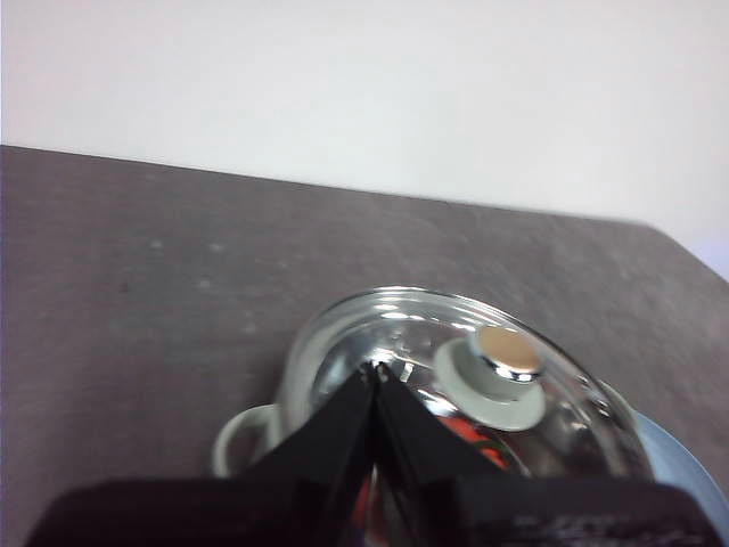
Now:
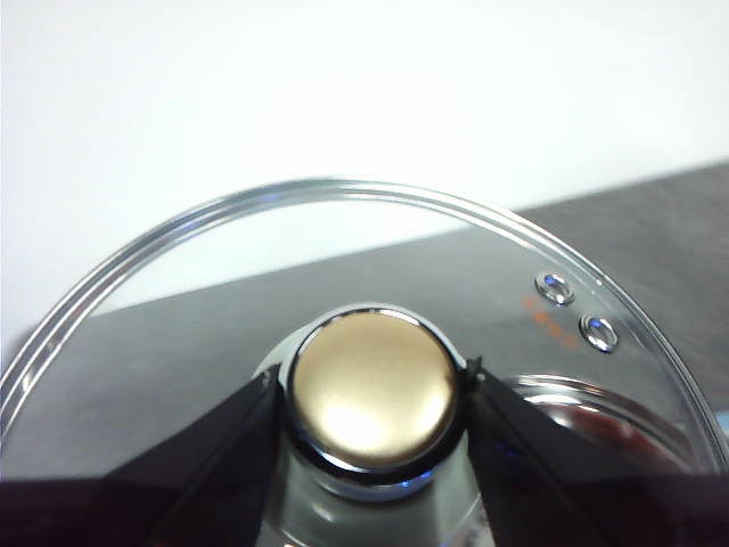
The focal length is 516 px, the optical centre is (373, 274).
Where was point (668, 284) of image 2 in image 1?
[549, 292]
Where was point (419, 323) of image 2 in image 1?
moved
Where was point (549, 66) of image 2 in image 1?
[507, 63]
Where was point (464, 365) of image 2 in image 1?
on the gripper
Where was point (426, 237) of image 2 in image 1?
[343, 189]
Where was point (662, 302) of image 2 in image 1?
[543, 304]
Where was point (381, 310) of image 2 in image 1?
moved
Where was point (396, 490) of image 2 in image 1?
moved
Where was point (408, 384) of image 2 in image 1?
moved
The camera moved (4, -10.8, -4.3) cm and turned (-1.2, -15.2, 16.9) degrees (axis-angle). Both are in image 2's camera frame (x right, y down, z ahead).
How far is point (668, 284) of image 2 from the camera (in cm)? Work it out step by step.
Match in image 1: (549, 292)
Lens distortion: small
Without the rotation = (549, 292) rotated by (1.2, 15.2, -16.9) degrees = (715, 202)
Shift in y = 202 − 284 = -82 px
Pixels from centre = 202 − 274 = -72 px
Depth = (focal length × move down − pixels from centre × move ahead) ÷ shift = (516 × (-10.8) − (-72) × (-4.3)) ÷ (-82) = (-5572.8 − 309.6) ÷ (-82) = -5882.4 ÷ (-82) = 71.7 cm
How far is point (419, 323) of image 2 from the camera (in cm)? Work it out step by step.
Match in image 1: it moved, so can't triangulate
Depth ≈ 12.6 cm
